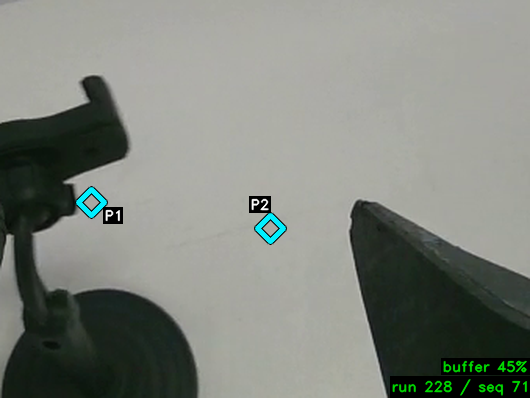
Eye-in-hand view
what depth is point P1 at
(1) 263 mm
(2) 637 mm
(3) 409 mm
3
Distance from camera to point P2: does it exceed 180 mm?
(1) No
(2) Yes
2
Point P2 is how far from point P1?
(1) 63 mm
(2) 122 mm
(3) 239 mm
2
